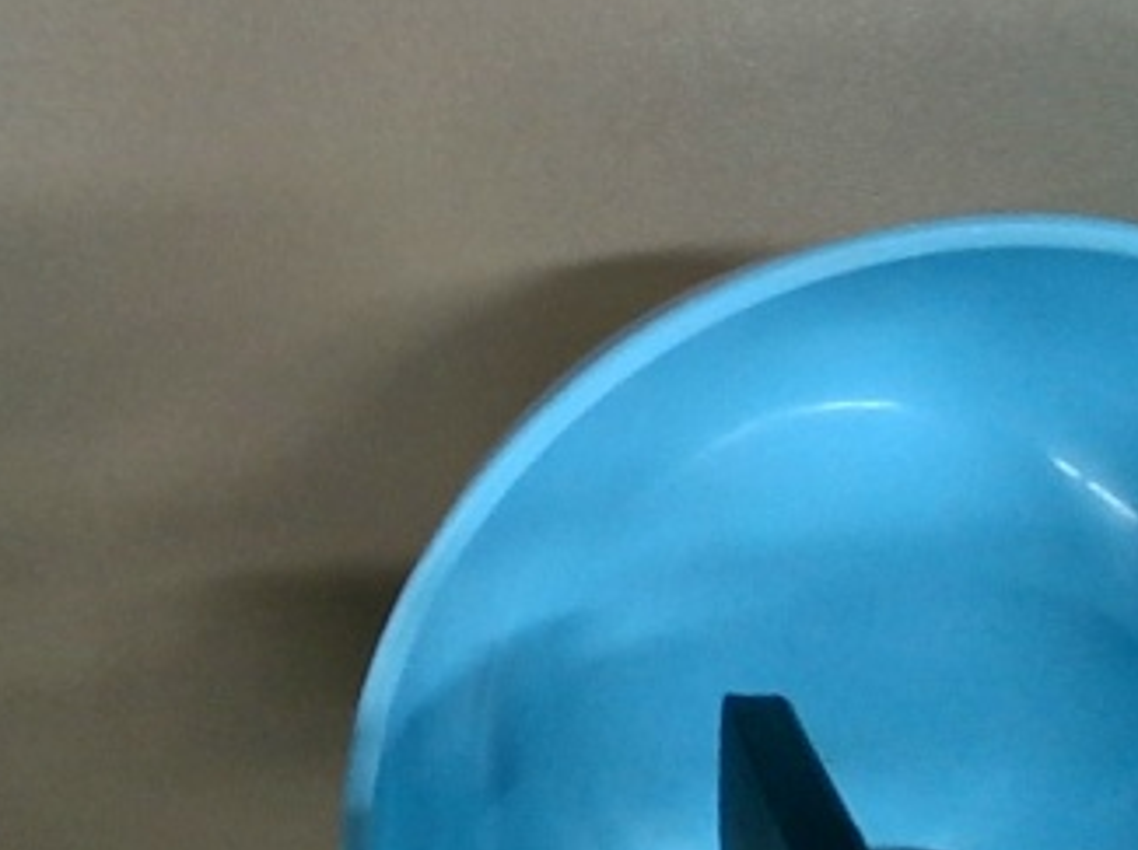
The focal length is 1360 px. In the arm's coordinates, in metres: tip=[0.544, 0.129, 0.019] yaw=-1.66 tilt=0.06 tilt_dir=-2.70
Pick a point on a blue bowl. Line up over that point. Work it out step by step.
Blue bowl: pixel (1136, 578)
Spot straight below the gripper: (356, 737)
Gap right in the image ≈ 0.106 m
Gap up in the image ≈ 0.009 m
Image right, in the arm's axes = (cos(yaw), sin(yaw)) = (cos(-1.66), sin(-1.66)) = (-0.089, -0.996)
Image up, in the arm's axes = (-sin(yaw), cos(yaw)) = (0.996, -0.089)
Move = gap right · image right + gap up · image up = 0.106 · (-0.089, -0.996) + 0.009 · (0.996, -0.089) = (0.000, -0.106) m
Target = tip + move = (0.544, 0.129) + (0.000, -0.106) = (0.544, 0.023) m
Length of the move = √(0.000² + (-0.106)²) = 0.106 m
Lined up to begin with (within 0.02 m)? 0.106 ≥ 0.02, so no
